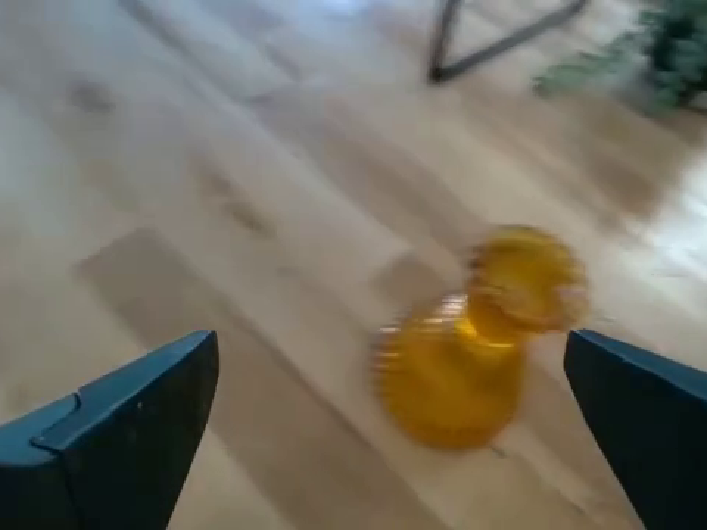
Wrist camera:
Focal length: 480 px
Does aligning the hand with the amber candle stick holder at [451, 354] involve moving right? (yes/no)
yes
on the wrist cam picture how far up or down is the amber candle stick holder from where the fingers aim
[cm]
5.9 cm down in the tool frame.
how far forward must the claw go to be level with the amber candle stick holder
[cm]
9.4 cm in the pointing direction.
